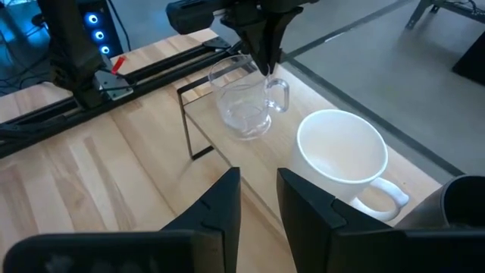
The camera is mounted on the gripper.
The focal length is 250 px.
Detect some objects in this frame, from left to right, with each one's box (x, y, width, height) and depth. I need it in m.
white mug: [290, 110, 119, 111], 0.279 m
dark metal cup: [396, 175, 89, 54], 0.185 m

